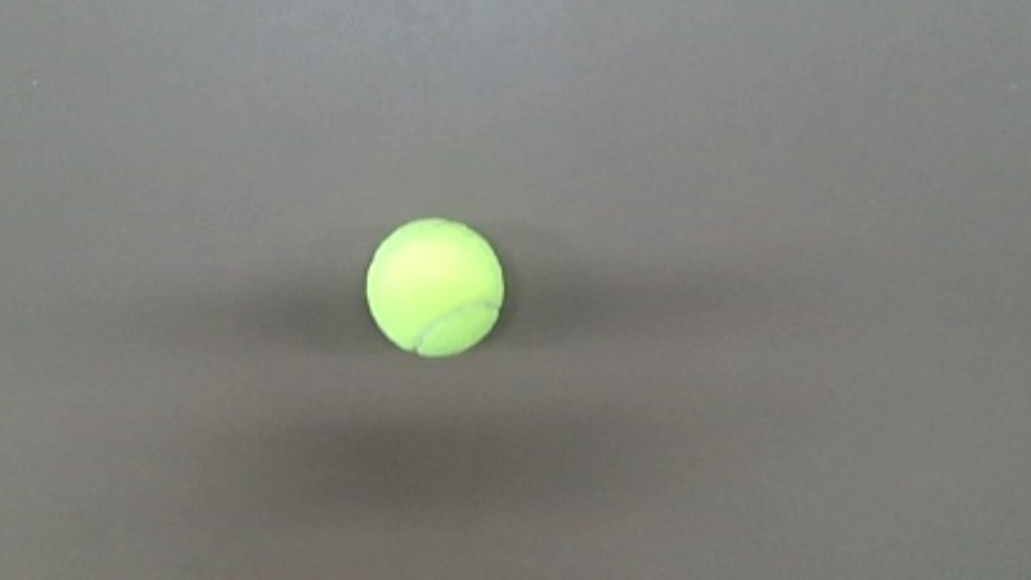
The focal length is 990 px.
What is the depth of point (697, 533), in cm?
53.1
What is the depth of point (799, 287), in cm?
50.8
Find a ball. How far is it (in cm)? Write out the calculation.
Location: (436, 284)
Edges: (366, 288), (505, 288)
Size in the image = 505 - 366 = 139 px
Real size ~ 6.6 cm
Depth = focal length * real size / size in the image = 990 * 6.6 / 139 = 47.0 cm
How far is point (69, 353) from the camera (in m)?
0.518
